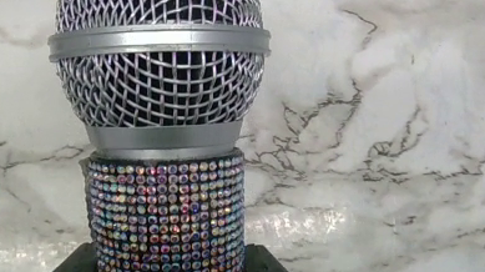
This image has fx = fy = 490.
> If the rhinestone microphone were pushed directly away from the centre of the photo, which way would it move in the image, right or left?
left
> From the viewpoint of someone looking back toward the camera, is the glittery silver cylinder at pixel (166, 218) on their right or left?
right
